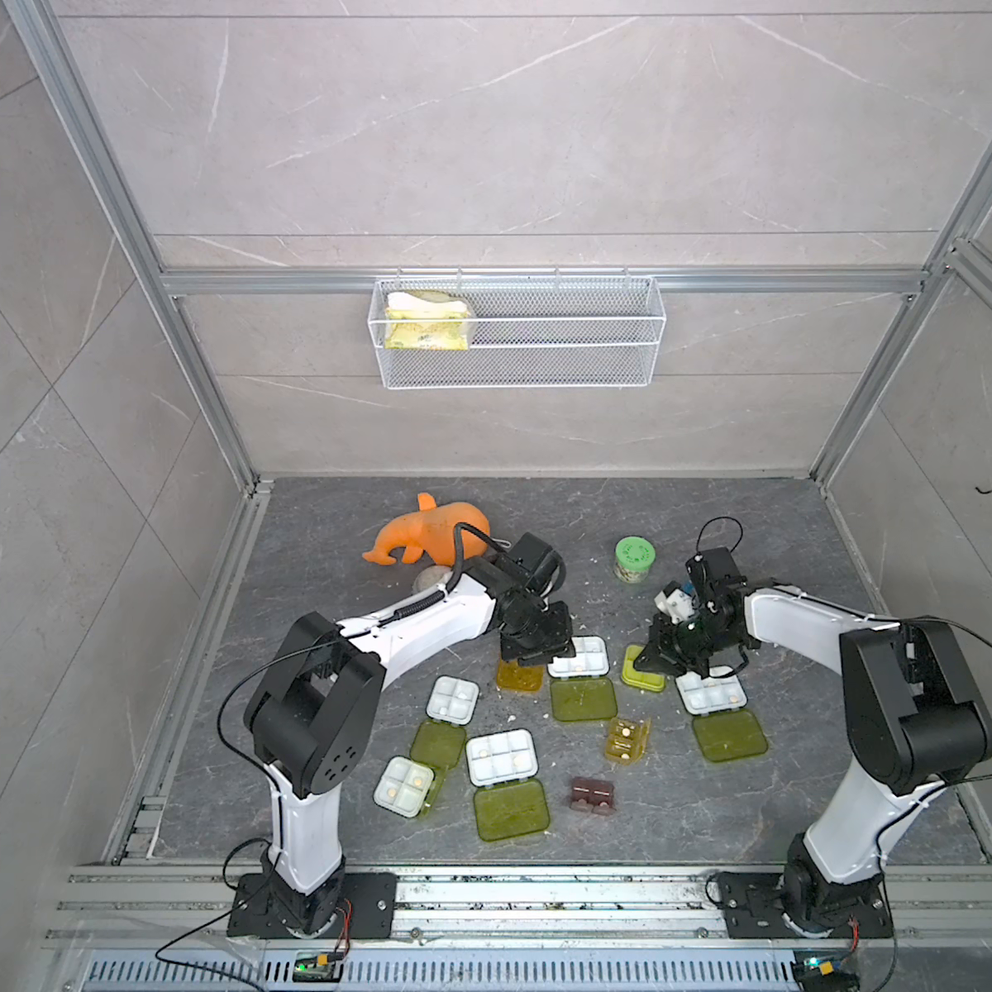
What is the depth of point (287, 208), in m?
0.865
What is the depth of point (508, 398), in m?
1.130
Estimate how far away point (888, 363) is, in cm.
103.2
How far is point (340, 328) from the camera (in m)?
1.011
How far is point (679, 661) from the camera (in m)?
0.849
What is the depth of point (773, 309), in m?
0.993
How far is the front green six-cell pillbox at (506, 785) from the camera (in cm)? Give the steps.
Edge pixels: (475, 792), (538, 778)
True size ~ 9.0 cm
Size in the image = sqrt((538 - 475)**2 + (792 - 778)**2) = 65 px
Focal length ~ 600 px
Distance from the camera = focal length * true size / size in the image = 600 * 9.0 / 65 = 83.1 cm
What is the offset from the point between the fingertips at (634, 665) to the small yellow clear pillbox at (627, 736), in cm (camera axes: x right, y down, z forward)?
-2.1, 9.4, -5.2
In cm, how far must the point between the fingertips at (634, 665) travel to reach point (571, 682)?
10.2
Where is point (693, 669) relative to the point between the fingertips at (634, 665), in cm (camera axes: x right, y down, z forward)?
6.7, -1.3, -8.3
